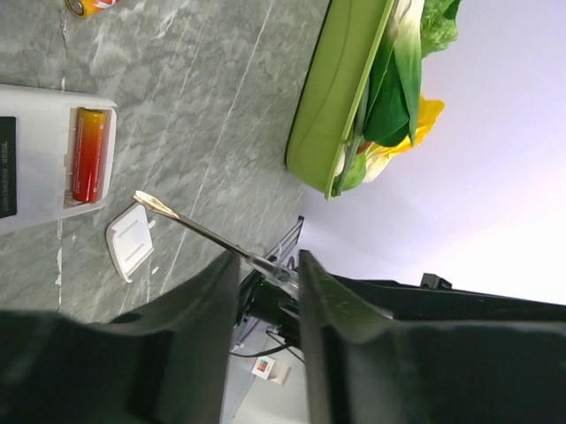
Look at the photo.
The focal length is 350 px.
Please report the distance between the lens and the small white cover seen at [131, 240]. 22.6 cm.
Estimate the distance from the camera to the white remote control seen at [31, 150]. 12.5 cm.
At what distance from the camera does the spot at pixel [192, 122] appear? 24.9 cm.
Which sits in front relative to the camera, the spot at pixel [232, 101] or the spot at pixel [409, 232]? The spot at pixel [232, 101].
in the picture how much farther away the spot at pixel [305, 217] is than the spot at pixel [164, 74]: 62.5 cm.
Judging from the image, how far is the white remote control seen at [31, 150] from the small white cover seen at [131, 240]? 11.0 cm.
